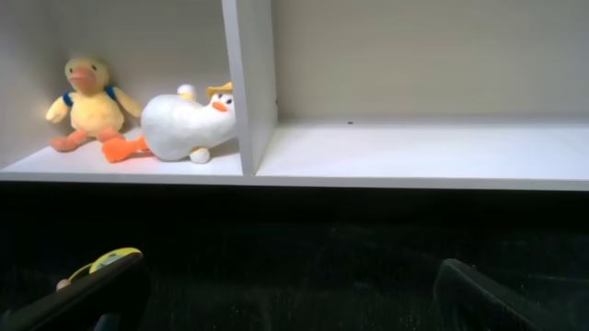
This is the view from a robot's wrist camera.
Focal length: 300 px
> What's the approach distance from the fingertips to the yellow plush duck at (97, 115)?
Something like 12.0 inches.
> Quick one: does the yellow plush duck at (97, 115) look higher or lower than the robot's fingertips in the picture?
In the picture, the yellow plush duck at (97, 115) appears higher than the robot's fingertips.
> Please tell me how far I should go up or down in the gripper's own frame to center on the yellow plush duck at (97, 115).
Move 2.0 inches down.
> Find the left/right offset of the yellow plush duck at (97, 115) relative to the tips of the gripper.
Probably 10.4 inches to the left.
